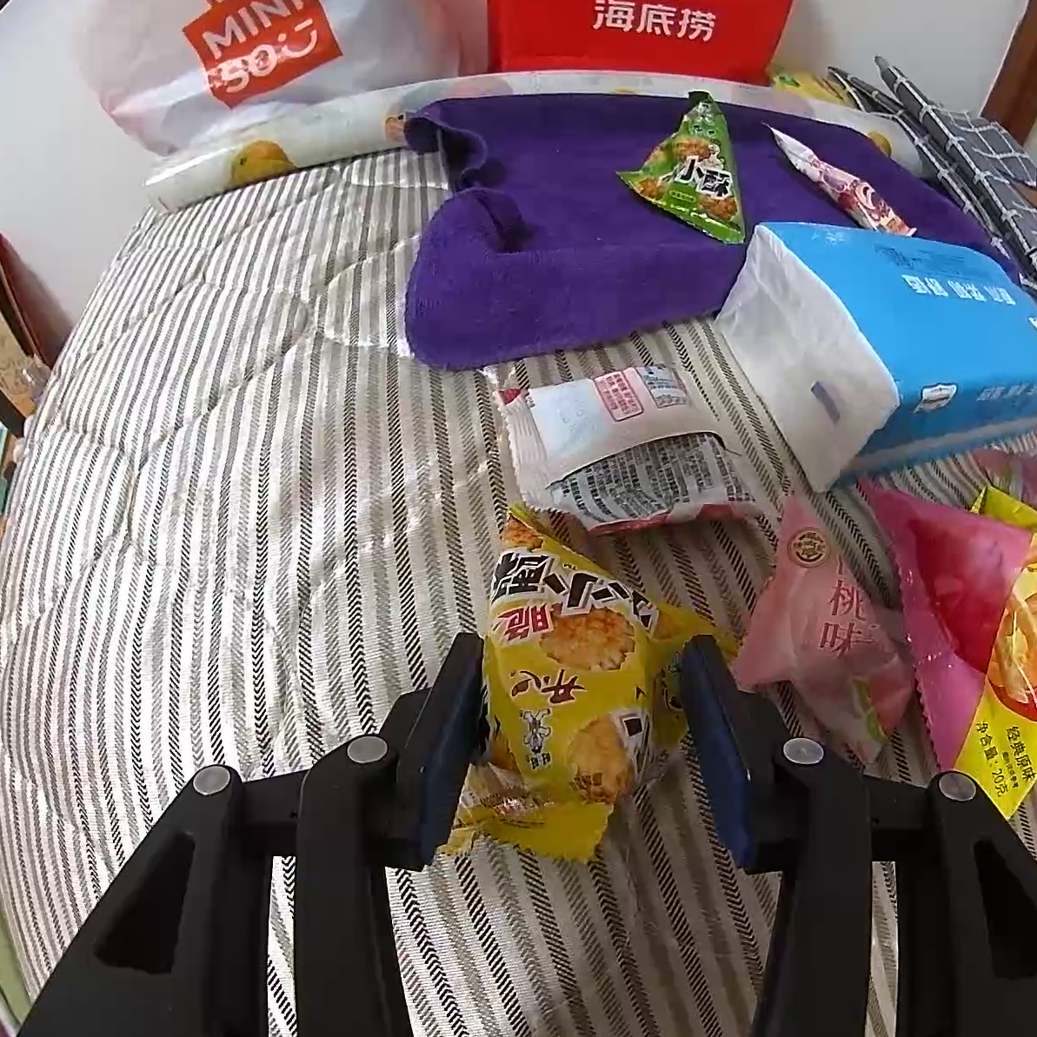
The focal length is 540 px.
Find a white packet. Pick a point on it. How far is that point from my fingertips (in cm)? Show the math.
Where the fingertips would meet: pixel (584, 652), depth: about 13.1 cm
White packet: pixel (626, 451), depth: about 15.2 cm
Ahead = object depth - fingertip depth = 15.2 - 13.1 = 2.1 cm
Right of the fingertips: about 1.2 cm
Down from the fingertips: about -5.2 cm
Straight-line distance = sqrt(ahead^2 + right^2 + down^2) = sqrt(2.1^2 + 1.2^2 + (-5.2)^2) = 5.7 cm
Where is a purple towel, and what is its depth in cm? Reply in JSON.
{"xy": [575, 268], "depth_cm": 17.0}
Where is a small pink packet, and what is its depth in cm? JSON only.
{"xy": [835, 181], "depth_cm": 27.1}
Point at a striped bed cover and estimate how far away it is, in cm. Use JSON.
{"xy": [226, 442], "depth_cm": 16.5}
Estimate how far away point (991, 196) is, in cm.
29.7
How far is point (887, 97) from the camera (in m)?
0.358
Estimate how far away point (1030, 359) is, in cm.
14.9
